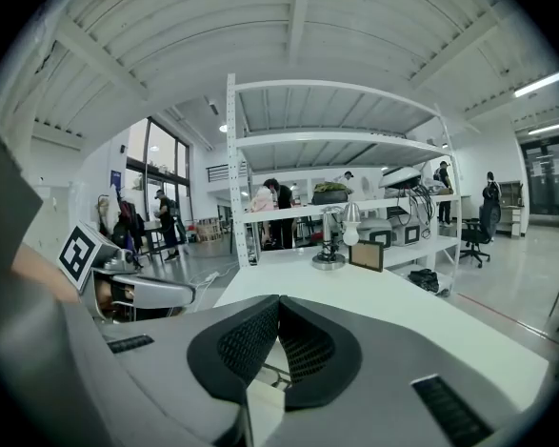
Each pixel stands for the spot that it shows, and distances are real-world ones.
Kindly provide the distance between point (170,257) and point (407,162). Round it.
Answer:
4.34 m
At what distance from the camera does point (321,270) appear? Round it.
Answer:
0.56 m
quick q: point (148,226) under 4 m from the cam? (yes/no)
Answer:
Yes
Where along the depth axis is point (314,212), counting from the camera? Round it.
Answer:
0.73 m
farther from camera: point (170,257) or point (182,303)?
Answer:
Point (170,257)
Estimate how far from the lens point (352,163) is. Round it.
Answer:
1.24 m
Please tell me the depth of point (407,162) as seen from the camera. Round it.
Answer:
1.13 m
